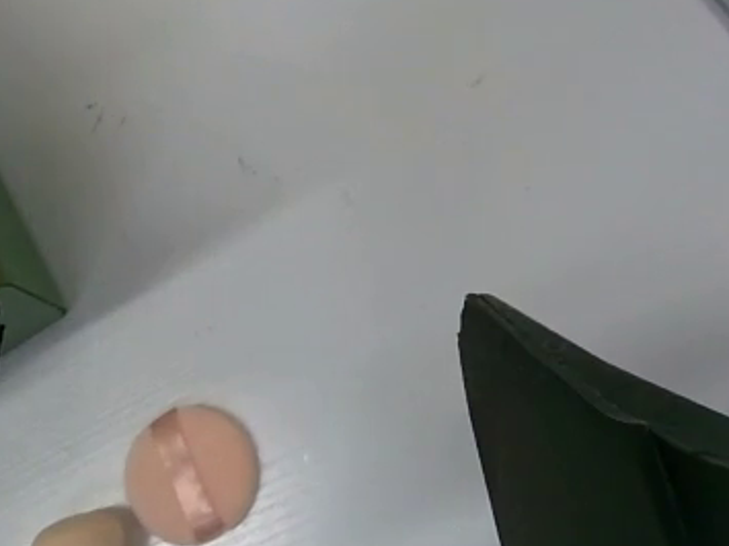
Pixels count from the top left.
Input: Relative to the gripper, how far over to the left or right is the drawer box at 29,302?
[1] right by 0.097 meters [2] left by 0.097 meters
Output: 2
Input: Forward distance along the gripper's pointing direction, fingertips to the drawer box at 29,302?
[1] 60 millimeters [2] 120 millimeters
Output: 2
